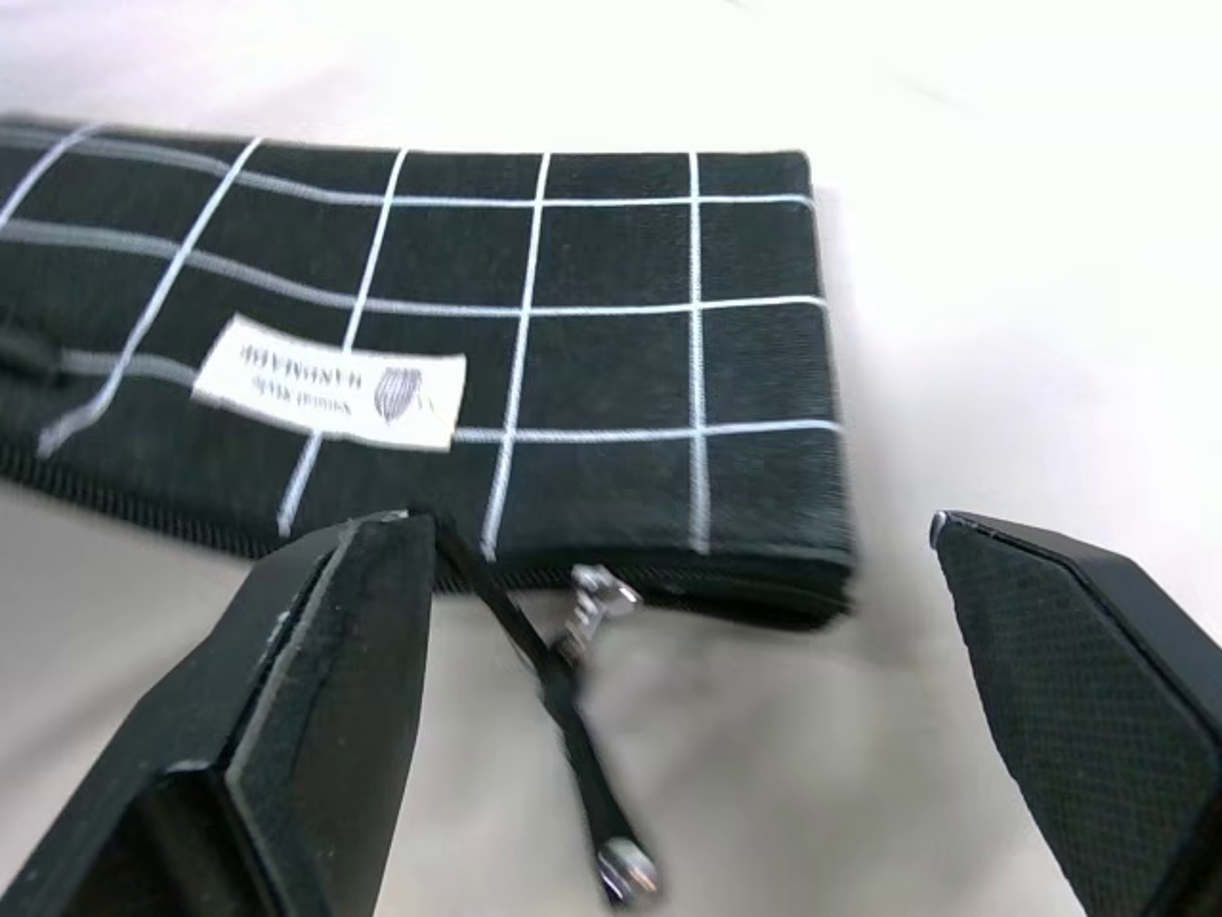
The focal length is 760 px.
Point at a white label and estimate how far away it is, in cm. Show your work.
Location: (384, 400)
Opposite edges: (205, 362), (459, 407)
Size in the image = sqrt((459 - 205)^2 + (407 - 362)^2) = 258 px
Physical size ≈ 5.3 cm
Distance from the camera = focal length * physical size / size in the image = 760 * 5.3 / 258 = 15.6 cm
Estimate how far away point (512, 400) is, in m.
0.150
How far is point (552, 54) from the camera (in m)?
0.242
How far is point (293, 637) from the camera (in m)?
0.063
